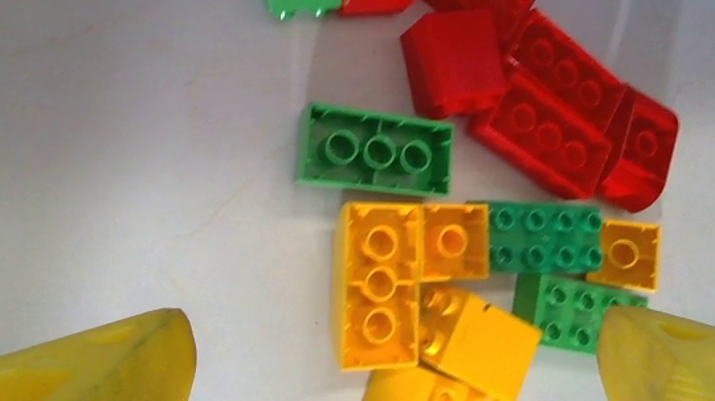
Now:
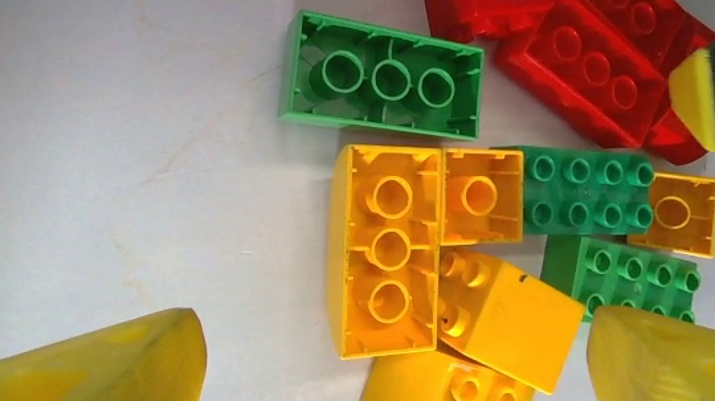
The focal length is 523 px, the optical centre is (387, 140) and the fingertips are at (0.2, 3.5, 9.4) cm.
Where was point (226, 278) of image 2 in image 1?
[253, 308]
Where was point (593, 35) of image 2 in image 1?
[547, 109]
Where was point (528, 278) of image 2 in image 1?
[491, 308]
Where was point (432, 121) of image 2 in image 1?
[414, 182]
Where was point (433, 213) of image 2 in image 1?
[414, 255]
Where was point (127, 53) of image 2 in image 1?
[181, 136]
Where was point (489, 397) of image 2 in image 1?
out of view
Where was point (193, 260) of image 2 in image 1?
[229, 294]
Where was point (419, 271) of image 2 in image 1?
[404, 303]
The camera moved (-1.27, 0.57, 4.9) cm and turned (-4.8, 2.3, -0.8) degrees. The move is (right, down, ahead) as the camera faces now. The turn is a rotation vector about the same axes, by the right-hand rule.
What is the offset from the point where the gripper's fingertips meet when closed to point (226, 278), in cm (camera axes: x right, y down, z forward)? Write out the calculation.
Match in image 1: (253, 308)
Lens distortion: small
Without the rotation = (253, 308) rotated by (4.8, -2.3, 0.8) degrees = (232, 260)
Shift in y = 260 - 278 = -18 px
Pixels from centre = 260 - 140 = 120 px
Depth = (focal length * move down - pixels from centre * move ahead) / shift = (523 * 0.57 - 120 * 4.9) / (-18) = (298.11 - 588) / (-18) = -289.89 / (-18) = 16.1 cm
Right of the camera = (x - centre x) * depth / focal length = (226 - 387) * 16.1 / 523 = -5.0 cm
Down from the camera = (y - centre y) * depth / focal length = (278 - 140) * 16.1 / 523 = 4.2 cm
Offset = (right, down, depth) - fingertips = (-5.0, 4.2, 16.1) - (0.2, 3.5, 9.4) = (-5.2, 0.7, 6.7) cm
Between the fingers? no
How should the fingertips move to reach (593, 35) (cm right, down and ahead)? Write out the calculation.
Match in image 1: (547, 109)
Lens distortion: small
Without the rotation = (547, 109) rotated by (4.8, -2.3, 0.8) degrees = (526, 67)
Shift in x = 526 - 593 = -67 px
Pixels from centre = 526 - 387 = 139 px
Depth = (focal length * move right - pixels from centre * move ahead) / shift = (523 * (-1.27) - 139 * 4.9) / (-67) = (-664.21 - 681.1) / (-67) = -1345.31 / (-67) = 20.1 cm
Right of the camera = (x - centre x) * depth / focal length = (593 - 387) * 20.1 / 523 = 7.9 cm
Down from the camera = (y - centre y) * depth / focal length = (35 - 140) * 20.1 / 523 = -4.0 cm
Offset = (right, down, depth) - fingertips = (7.9, -4.0, 20.1) - (0.2, 3.5, 9.4) = (7.7, -7.5, 10.7) cm
Between the fingers? no
